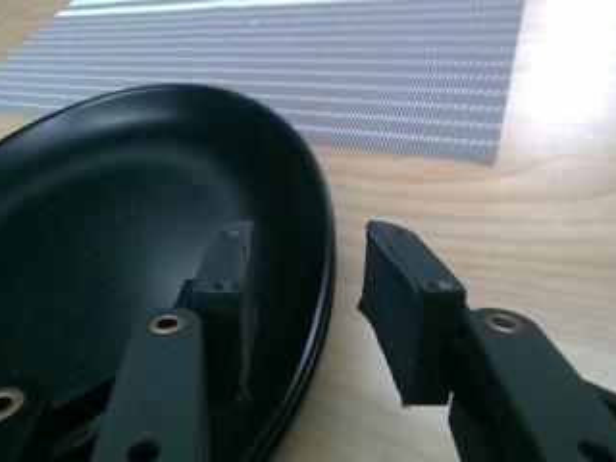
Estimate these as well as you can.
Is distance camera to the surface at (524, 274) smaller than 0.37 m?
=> Yes.
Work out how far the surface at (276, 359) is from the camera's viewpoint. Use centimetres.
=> 12.2 cm.
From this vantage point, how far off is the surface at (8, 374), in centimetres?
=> 16.9 cm.
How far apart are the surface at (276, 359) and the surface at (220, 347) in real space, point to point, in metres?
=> 0.053 m.
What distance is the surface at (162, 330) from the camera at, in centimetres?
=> 6.5 cm.
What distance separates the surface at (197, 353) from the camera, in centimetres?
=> 5.9 cm.
